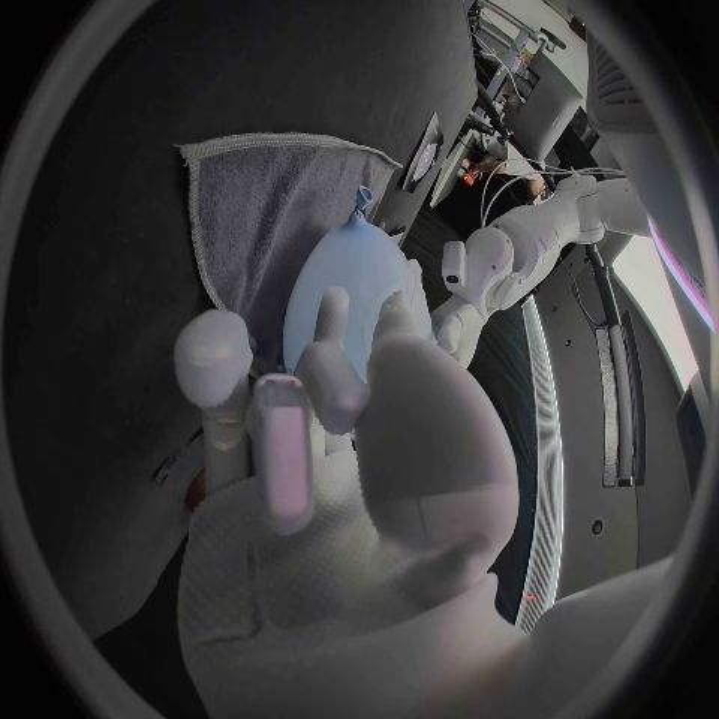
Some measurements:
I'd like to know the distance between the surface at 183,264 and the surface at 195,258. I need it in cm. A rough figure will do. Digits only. 1
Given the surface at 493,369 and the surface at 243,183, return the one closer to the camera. surface at 243,183
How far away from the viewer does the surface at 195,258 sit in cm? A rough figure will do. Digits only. 10
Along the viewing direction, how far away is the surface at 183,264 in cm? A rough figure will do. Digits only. 9
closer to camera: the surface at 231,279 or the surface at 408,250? surface at 231,279
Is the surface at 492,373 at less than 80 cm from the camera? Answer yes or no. no
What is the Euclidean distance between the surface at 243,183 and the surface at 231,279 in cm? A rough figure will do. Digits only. 6
